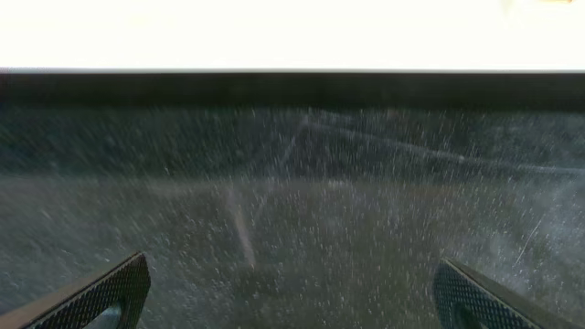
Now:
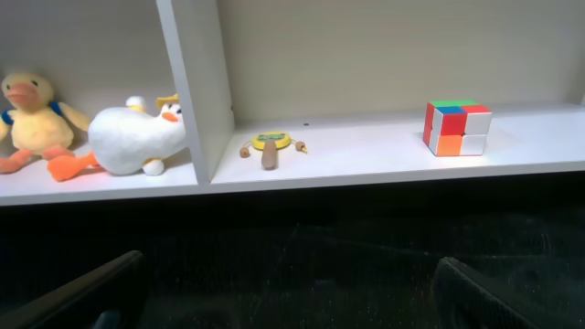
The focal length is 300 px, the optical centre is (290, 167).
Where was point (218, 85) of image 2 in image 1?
out of view
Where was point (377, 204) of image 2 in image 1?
[408, 91]
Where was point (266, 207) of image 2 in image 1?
[271, 86]
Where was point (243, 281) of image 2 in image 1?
[244, 176]
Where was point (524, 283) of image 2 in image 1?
[571, 202]
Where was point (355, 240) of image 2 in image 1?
[377, 135]
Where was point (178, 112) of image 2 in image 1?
out of view
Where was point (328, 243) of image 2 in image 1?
[345, 137]
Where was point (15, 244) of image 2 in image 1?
out of view
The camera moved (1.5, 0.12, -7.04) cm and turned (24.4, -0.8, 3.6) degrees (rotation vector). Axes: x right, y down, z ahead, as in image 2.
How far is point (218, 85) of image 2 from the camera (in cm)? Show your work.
Match in image 1: out of view, so can't triangulate
Depth ≈ 36.9 cm
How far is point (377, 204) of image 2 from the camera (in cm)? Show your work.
Match in image 1: (408, 91)
Lens distortion: small
Without the rotation = (408, 91) rotated by (-24.4, 0.8, -3.6) degrees = (410, 213)
Parallax in x = 410 − 377 = 33 px
Pixels from centre = 410 − 290 = 120 px
Depth = (focal length × move right − pixels from centre × move ahead) / parallax = (300 × 1.5 − 120 × (-7.04)) / 33 = (450 − (-844.8)) / 33 = 1294.8 / 33 = 39.2 cm
